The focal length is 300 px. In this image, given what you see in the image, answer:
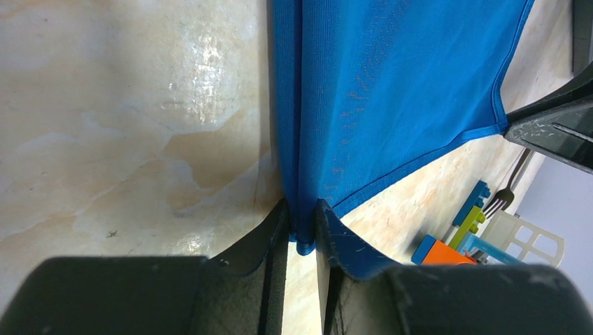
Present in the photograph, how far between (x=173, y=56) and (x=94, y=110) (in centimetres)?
2.7

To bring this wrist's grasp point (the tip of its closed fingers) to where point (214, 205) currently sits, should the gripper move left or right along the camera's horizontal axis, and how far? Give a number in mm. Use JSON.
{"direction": "left", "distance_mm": 36}

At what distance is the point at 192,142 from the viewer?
4.18 inches

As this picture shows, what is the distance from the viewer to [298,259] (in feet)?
0.596

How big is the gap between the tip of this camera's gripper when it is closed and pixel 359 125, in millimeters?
53

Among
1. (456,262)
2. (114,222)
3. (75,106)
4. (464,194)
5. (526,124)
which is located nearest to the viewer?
(75,106)

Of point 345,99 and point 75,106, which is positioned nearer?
point 75,106

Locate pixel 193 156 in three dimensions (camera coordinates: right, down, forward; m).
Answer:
(-0.039, -0.004, 0.108)

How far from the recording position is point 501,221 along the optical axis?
14.80 inches

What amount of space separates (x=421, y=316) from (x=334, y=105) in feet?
0.368

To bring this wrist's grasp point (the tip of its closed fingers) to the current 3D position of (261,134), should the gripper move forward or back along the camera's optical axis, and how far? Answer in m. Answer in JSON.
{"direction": "back", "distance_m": 0.025}

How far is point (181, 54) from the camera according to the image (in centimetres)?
9.1

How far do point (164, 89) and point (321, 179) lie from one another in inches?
3.33

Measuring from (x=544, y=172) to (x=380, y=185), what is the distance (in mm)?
725

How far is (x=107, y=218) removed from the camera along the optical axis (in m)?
0.098

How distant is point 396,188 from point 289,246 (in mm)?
102

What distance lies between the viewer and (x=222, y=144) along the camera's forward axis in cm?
11.4

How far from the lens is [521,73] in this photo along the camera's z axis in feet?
1.013

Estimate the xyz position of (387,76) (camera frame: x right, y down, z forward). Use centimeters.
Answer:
(4.5, -4.8, 15.7)

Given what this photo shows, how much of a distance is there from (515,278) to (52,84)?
101 mm

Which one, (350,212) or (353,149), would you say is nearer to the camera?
(353,149)

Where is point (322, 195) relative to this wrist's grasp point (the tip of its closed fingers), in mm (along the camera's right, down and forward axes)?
(11, -4, 11)

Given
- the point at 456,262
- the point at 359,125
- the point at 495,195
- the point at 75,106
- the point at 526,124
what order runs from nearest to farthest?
1. the point at 75,106
2. the point at 359,125
3. the point at 526,124
4. the point at 456,262
5. the point at 495,195

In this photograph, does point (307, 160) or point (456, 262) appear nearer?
point (307, 160)

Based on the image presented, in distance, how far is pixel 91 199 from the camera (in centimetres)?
9.2

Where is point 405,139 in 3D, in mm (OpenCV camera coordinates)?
(68, -18, 199)

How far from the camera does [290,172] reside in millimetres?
135
